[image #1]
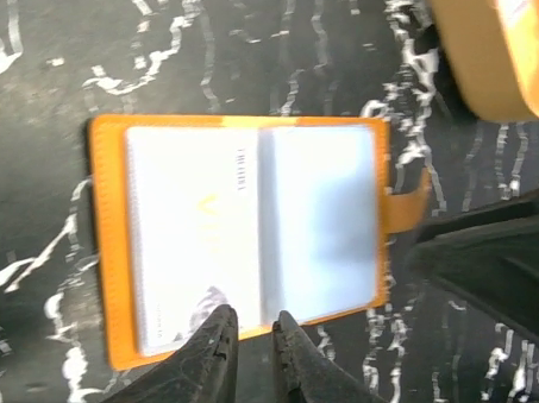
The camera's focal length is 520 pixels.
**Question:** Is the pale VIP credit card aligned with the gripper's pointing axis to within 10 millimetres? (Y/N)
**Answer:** N.

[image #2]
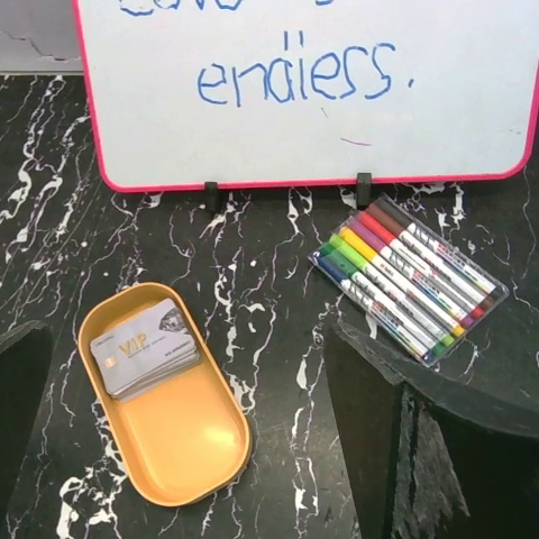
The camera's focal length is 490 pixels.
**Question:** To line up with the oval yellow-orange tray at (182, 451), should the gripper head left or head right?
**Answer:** Left.

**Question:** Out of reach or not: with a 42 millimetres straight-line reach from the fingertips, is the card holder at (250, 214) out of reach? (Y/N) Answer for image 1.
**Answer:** Y.

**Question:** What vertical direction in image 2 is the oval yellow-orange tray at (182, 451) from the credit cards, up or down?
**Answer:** Down.

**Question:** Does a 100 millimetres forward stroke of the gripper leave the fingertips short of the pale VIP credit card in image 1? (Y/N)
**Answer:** N.

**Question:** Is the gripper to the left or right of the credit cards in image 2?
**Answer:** Right.

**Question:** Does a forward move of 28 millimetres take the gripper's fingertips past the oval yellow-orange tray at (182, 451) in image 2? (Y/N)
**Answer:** N.

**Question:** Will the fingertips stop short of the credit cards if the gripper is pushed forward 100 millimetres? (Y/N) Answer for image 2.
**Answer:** Y.

